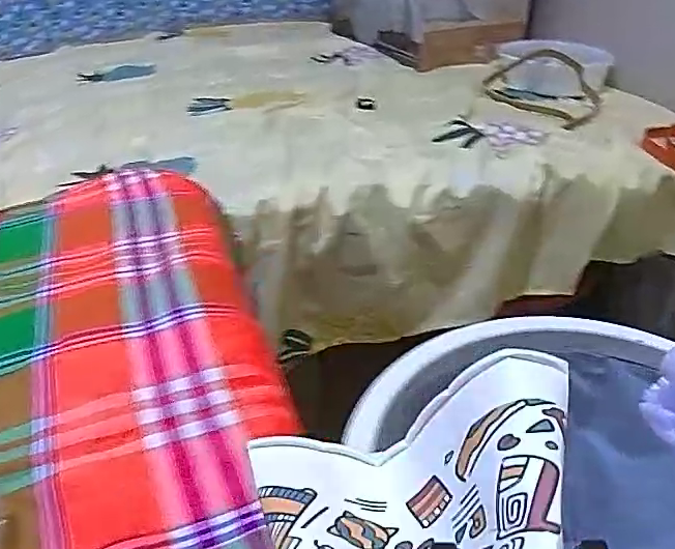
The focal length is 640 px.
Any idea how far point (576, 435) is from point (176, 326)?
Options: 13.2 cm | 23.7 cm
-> 23.7 cm
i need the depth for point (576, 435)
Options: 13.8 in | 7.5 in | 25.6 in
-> 13.8 in
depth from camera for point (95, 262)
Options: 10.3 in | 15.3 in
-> 15.3 in
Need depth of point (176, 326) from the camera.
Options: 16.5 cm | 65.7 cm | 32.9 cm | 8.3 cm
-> 32.9 cm
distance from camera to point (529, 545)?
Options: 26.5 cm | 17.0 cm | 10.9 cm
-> 10.9 cm
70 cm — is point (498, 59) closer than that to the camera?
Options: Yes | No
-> No
